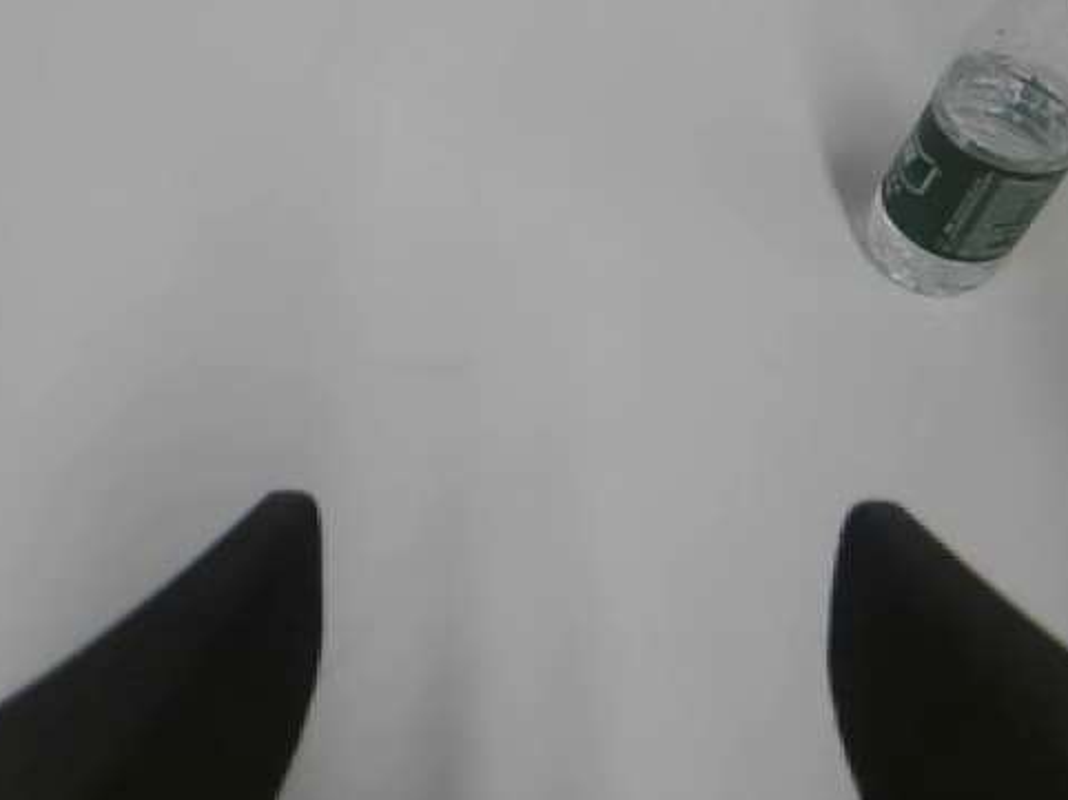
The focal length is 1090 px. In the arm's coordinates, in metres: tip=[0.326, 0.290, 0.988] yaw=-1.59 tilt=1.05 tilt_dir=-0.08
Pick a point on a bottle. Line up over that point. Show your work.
Bottle: pixel (984, 140)
Going straight down, the gripper lands: below the picture
Offset right in the picture ≈ 0.152 m
Offset up in the picture ≈ 0.215 m
Picture right, in the arm's axes = (cos(yaw), sin(yaw)) = (cos(-1.59), sin(-1.59)) = (-0.019, -1.000)
Picture up, in the arm's axes = (-sin(yaw), cos(yaw)) = (1.000, -0.019)
Move = offset right × picture right + offset up × picture up = 0.152 × (-0.019, -1.000) + 0.215 × (1.000, -0.019) = (0.212, -0.156) m
Goal = tip + move = (0.326, 0.290) + (0.212, -0.156) = (0.538, 0.134) m
Length of the move = √(0.212² + (-0.156)²) = 0.263 m
Lined up before the move (within 0.02 m)? 0.263 ≥ 0.02, so no
